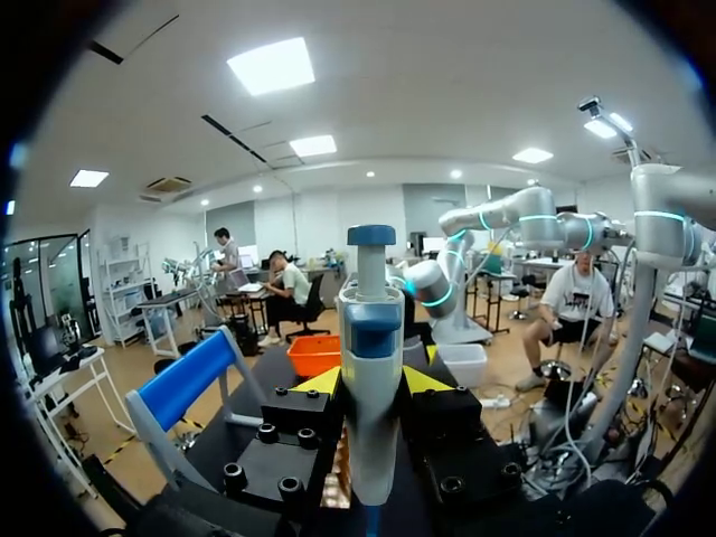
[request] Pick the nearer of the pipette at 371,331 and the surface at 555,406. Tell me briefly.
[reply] It looks like the pipette at 371,331 is nearer.
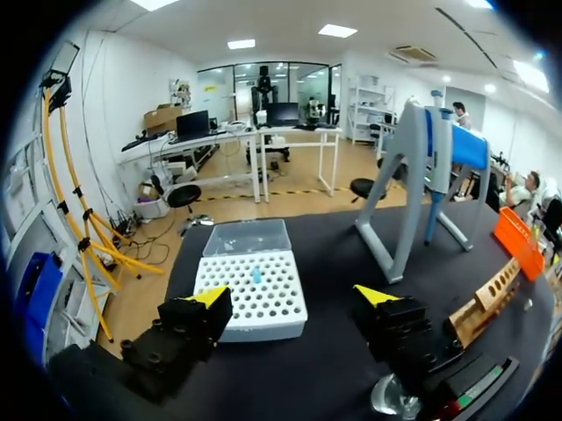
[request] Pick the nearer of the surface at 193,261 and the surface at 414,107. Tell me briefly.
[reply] It looks like the surface at 414,107 is nearer.
